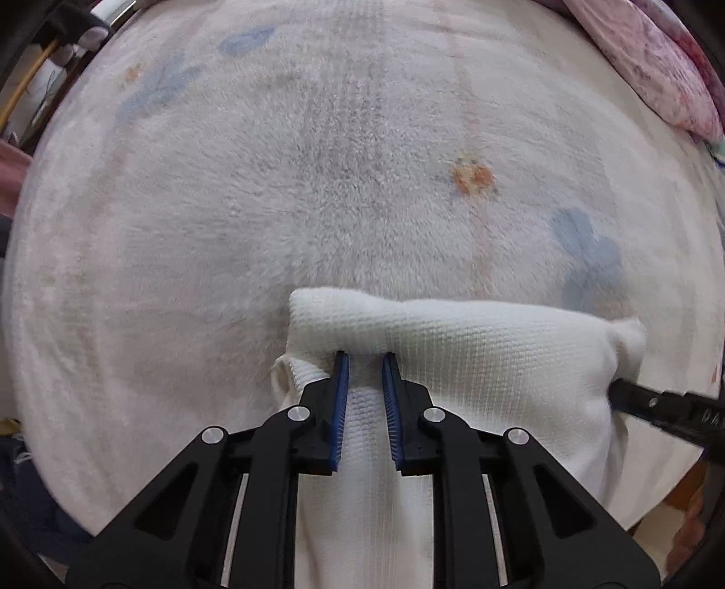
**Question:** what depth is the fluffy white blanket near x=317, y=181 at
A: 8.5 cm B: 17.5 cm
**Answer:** B

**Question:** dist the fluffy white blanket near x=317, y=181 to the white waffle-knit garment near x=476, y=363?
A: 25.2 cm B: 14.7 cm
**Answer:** B

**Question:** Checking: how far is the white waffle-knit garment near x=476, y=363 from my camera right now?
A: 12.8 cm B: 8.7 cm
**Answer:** A

